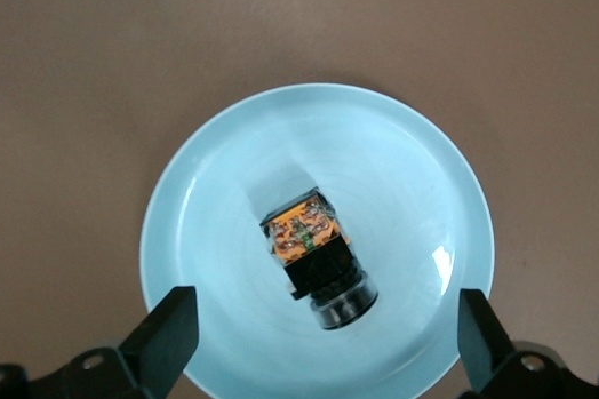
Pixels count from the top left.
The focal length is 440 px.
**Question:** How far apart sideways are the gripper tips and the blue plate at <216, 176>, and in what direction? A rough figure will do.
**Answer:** left: 6 centimetres

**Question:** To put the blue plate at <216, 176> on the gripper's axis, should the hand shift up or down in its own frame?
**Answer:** up

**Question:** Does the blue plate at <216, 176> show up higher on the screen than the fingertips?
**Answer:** yes

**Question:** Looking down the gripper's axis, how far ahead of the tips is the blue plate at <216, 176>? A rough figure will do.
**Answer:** 8 centimetres

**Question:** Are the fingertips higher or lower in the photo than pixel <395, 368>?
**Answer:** higher

